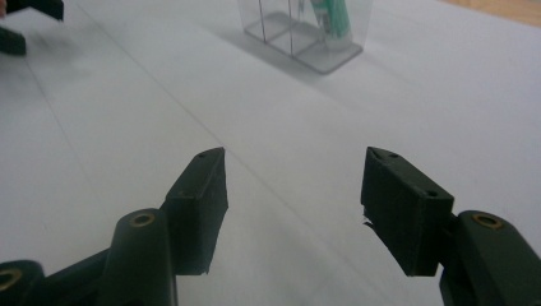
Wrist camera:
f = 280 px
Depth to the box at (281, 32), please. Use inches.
10.1
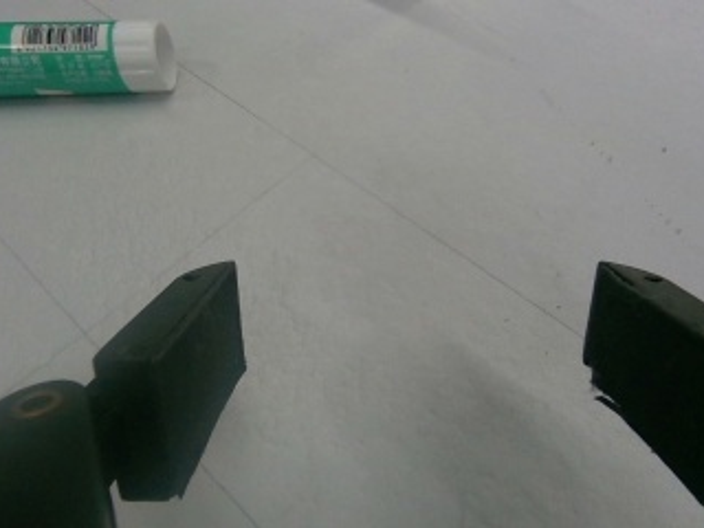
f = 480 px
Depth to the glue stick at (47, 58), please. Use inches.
6.7
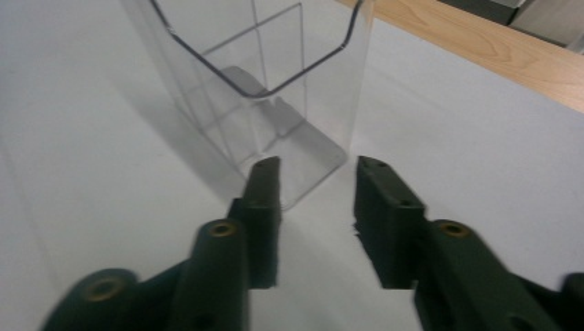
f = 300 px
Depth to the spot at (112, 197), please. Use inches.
7.1
